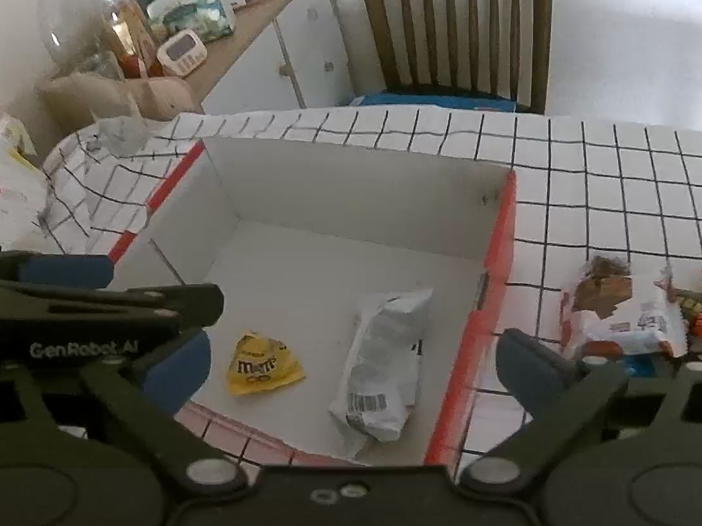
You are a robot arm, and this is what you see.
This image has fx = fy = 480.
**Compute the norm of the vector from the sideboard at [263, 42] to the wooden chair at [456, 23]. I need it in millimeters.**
469 millimeters

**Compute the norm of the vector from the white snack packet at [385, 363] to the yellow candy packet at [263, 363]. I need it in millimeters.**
89 millimeters

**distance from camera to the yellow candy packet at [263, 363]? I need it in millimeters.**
332 millimeters

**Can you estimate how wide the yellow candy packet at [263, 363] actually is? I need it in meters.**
0.053 meters

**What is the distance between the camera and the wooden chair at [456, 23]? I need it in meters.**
1.012 meters

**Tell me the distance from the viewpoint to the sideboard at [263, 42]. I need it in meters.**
0.793 meters

